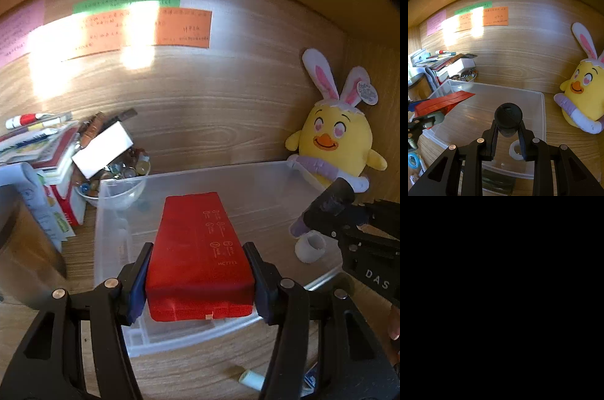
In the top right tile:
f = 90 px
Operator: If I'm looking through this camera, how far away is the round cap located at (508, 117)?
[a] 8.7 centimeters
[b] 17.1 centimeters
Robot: a
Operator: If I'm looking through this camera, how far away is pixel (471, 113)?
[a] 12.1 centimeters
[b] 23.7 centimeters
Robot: b
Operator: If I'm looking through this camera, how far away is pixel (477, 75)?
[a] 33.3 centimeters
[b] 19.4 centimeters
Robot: a
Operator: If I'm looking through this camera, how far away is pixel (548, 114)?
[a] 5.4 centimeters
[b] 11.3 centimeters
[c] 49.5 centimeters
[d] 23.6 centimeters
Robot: d
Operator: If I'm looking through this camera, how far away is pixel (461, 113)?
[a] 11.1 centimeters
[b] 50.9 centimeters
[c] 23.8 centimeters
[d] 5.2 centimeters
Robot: c
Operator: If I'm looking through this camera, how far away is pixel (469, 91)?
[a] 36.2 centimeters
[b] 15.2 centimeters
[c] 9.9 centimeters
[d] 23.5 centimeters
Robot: d
